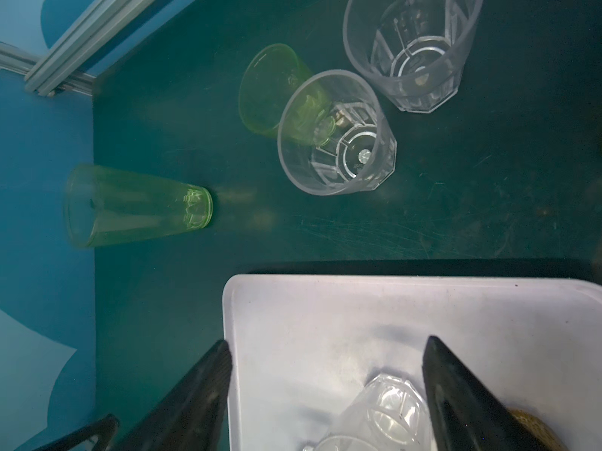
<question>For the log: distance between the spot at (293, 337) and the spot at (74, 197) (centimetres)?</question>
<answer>27.5 centimetres.</answer>
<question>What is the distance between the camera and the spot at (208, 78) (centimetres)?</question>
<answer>37.7 centimetres.</answer>
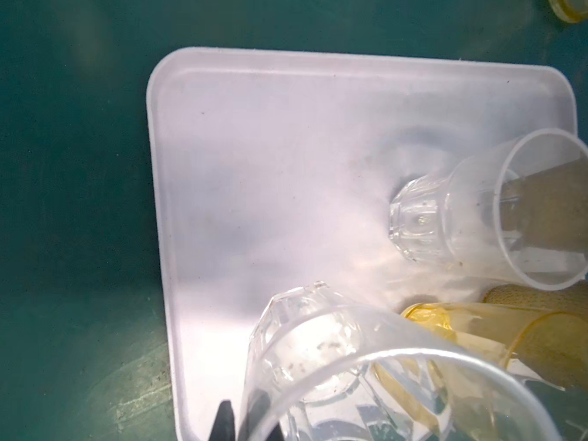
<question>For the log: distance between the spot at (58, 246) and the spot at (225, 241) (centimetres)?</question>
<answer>10.8 centimetres.</answer>
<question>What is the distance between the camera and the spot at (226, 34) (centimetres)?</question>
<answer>21.2 centimetres.</answer>
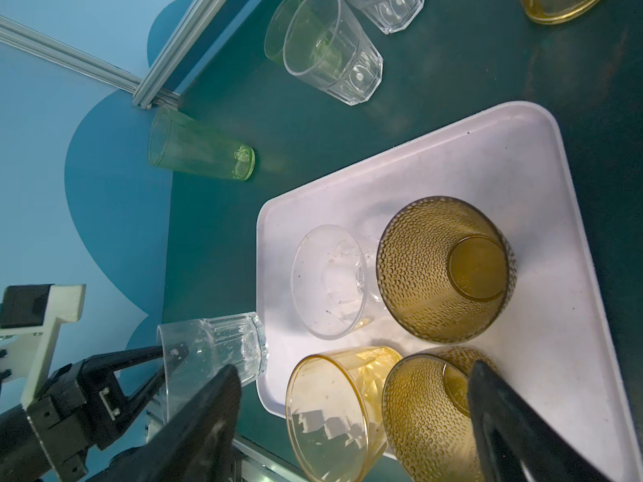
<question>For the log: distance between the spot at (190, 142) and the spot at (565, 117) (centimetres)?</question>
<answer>43.3 centimetres.</answer>
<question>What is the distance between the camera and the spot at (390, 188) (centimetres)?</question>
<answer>28.5 centimetres.</answer>
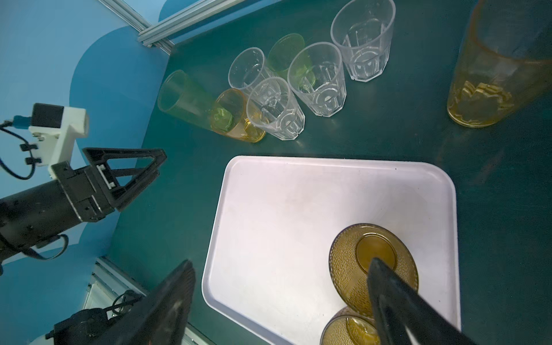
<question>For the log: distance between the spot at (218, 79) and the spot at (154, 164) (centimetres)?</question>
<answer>35.7 centimetres.</answer>
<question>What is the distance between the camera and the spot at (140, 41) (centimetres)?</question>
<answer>63.6 centimetres.</answer>
